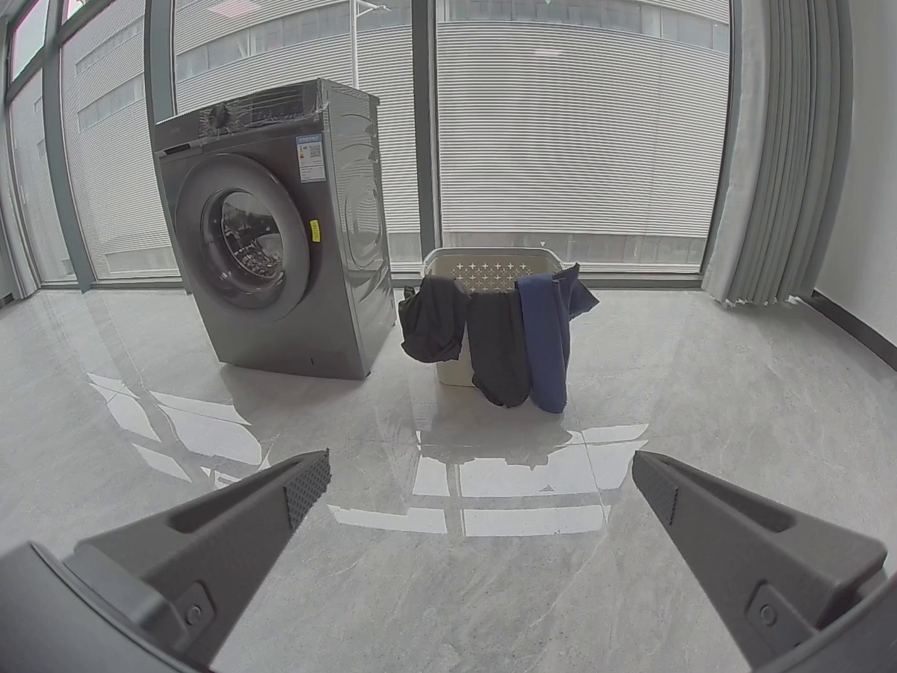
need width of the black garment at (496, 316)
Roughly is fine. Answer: 14 cm
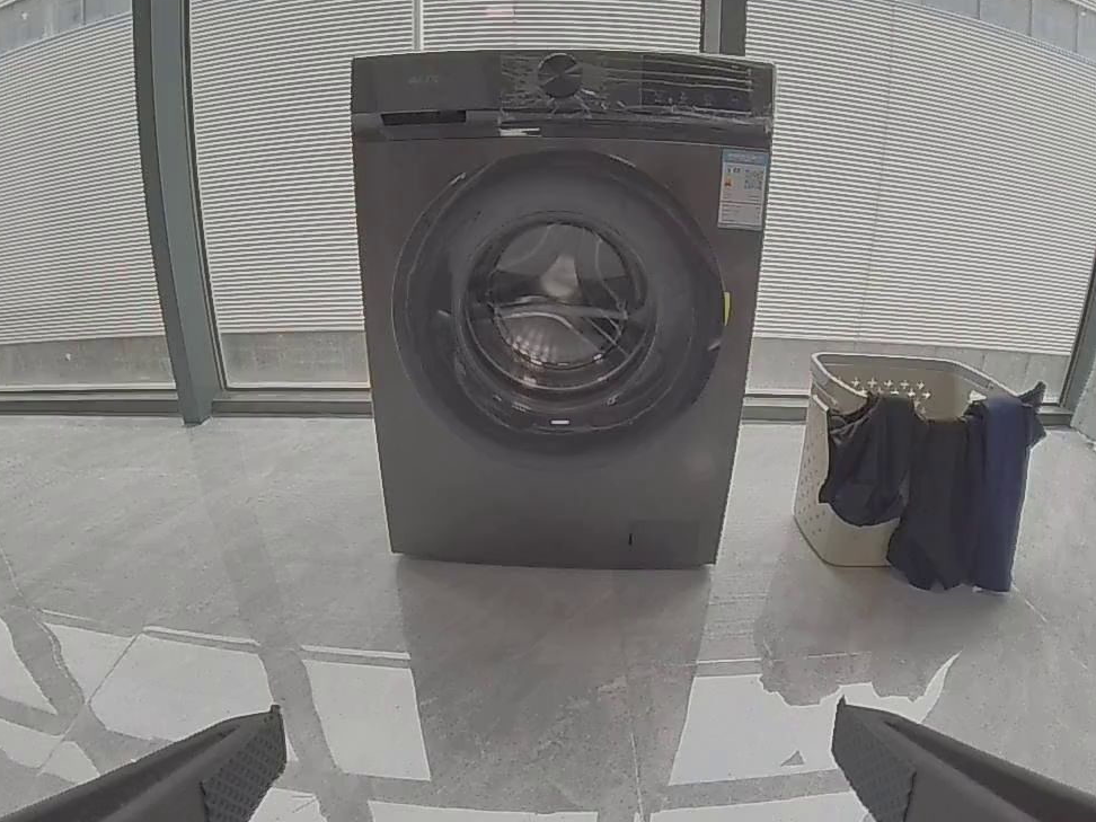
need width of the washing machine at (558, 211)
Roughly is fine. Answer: 57 cm
